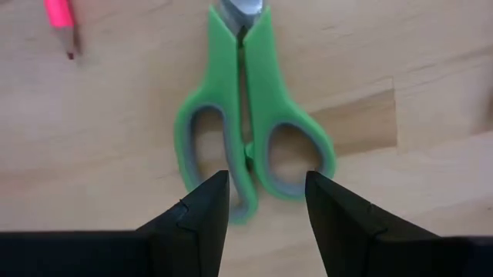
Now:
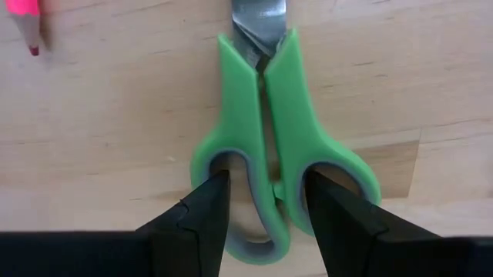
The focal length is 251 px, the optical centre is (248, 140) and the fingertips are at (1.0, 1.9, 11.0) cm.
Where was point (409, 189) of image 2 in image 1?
[396, 138]
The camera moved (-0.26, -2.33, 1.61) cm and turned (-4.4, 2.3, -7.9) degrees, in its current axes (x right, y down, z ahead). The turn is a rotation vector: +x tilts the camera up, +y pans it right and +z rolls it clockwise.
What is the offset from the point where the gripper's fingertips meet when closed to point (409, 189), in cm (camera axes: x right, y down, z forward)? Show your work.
Same point in image 1: (396, 138)
Lens distortion: small
Without the rotation = (396, 138) rotated by (4.4, -2.3, 7.9) degrees = (383, 138)
Disparity in y = 138 - 189 = -51 px
Pixels from centre = 138 - 140 = -2 px
Depth = (focal length * move down - pixels from centre * move ahead) / disparity = (251 * (-2.33) - (-2) * 1.61) / (-51) = (-584.83 - (-3.22)) / (-51) = -581.61 / (-51) = 11.4 cm
Right of the camera = (x - centre x) * depth / focal length = (409 - 248) * 11.4 / 251 = 7.3 cm
Down from the camera = (y - centre y) * depth / focal length = (189 - 140) * 11.4 / 251 = 2.2 cm
Offset = (right, down, depth) - fingertips = (7.3, 2.2, 11.4) - (1.0, 1.9, 11.0) = (6.3, 0.3, 0.4) cm
Would the fingertips close on that exact spot? no
